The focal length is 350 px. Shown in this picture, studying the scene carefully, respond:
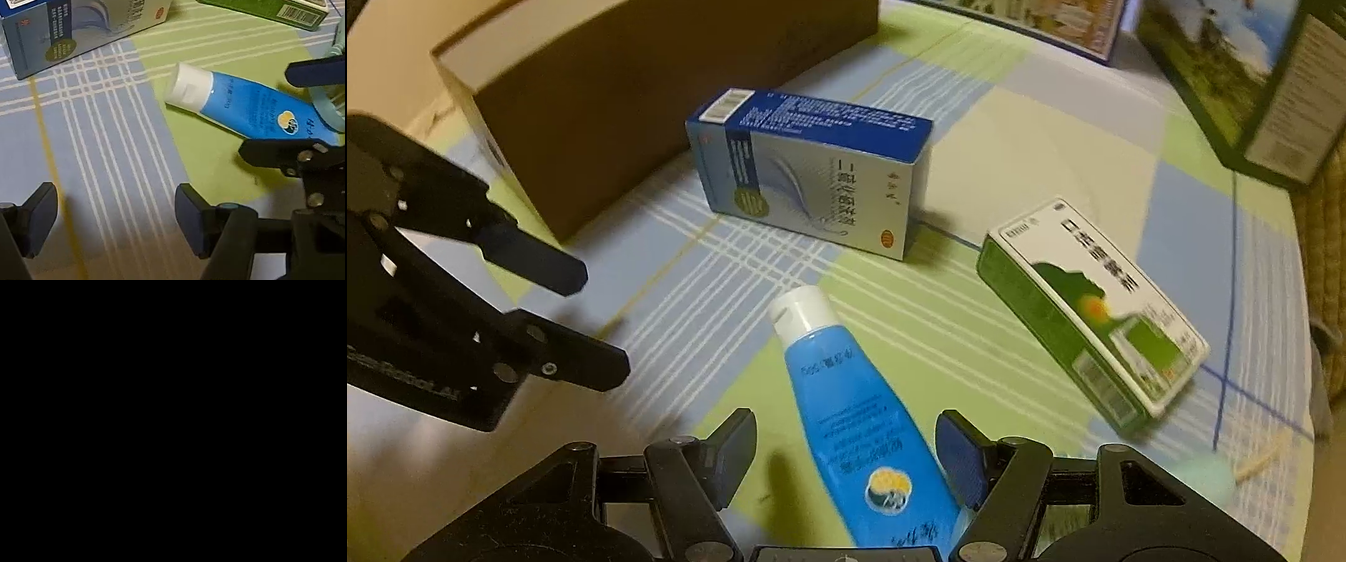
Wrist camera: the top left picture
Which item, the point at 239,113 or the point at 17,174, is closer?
the point at 17,174

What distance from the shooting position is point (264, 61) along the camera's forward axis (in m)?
0.269

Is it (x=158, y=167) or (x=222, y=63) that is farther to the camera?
(x=222, y=63)

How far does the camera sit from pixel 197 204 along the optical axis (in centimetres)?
12.4

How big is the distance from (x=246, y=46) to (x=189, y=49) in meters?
0.050

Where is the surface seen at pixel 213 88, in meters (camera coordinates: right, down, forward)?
(0.026, -0.031, 0.215)

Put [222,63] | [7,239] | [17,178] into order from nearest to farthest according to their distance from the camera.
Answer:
1. [7,239]
2. [17,178]
3. [222,63]

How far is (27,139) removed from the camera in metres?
0.201

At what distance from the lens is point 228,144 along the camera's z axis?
23.3 cm

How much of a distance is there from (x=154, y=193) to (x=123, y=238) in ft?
0.108

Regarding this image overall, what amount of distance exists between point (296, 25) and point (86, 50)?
7.39 inches

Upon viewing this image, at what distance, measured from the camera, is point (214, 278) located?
0.223 ft

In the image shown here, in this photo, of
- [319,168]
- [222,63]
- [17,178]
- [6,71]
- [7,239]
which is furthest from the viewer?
[222,63]

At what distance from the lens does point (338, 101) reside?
23.7cm

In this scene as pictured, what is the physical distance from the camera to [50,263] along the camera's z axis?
0.589ft

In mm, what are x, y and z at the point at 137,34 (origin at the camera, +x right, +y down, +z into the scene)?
(-25, -77, 248)

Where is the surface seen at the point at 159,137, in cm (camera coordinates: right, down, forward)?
(-0.8, -0.1, 22.3)

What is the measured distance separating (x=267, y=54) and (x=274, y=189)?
0.110 m

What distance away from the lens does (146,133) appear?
222mm

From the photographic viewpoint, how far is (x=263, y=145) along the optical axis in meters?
0.189

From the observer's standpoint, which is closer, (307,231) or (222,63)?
(307,231)

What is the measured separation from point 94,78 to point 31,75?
4.2 centimetres
